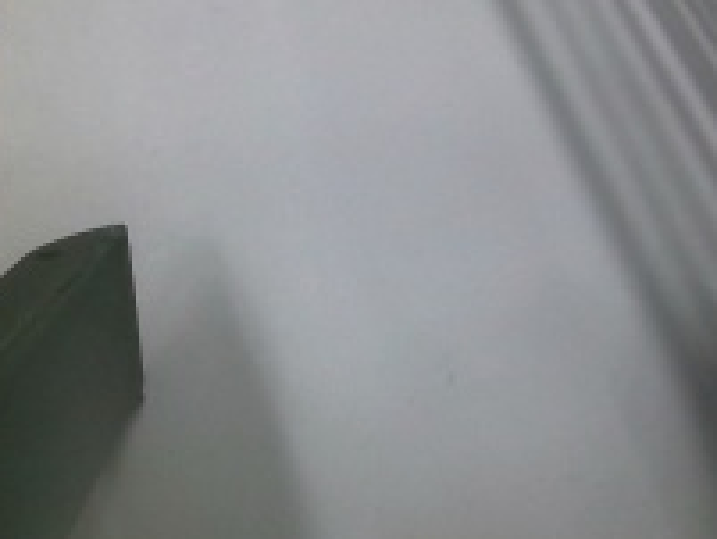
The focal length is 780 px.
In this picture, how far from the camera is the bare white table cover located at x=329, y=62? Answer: Estimated at 12.6 cm.
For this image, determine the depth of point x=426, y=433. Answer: About 8.8 cm from the camera.
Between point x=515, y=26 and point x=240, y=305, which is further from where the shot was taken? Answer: Looks like point x=515, y=26.
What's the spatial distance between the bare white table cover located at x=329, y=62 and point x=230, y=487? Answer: Around 7.1 cm.
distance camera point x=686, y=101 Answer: It's 12.2 cm away.
